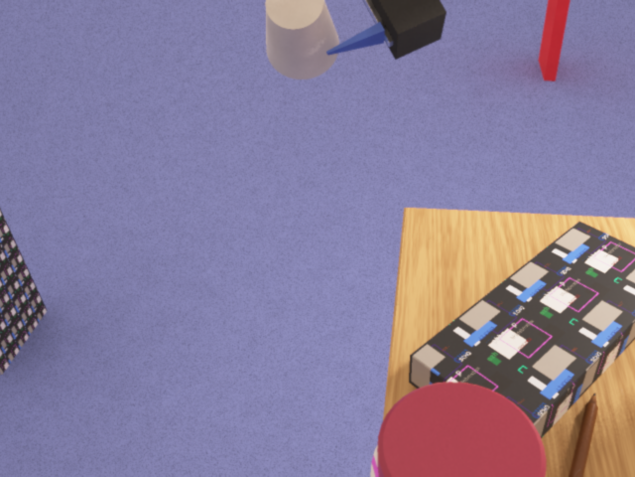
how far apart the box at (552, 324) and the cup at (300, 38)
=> 40.8cm
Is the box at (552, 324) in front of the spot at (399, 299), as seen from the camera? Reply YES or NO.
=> YES
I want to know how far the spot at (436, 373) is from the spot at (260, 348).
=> 135.3cm
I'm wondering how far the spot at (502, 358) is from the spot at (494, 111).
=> 245.9cm
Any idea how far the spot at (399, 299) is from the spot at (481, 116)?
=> 233.0cm
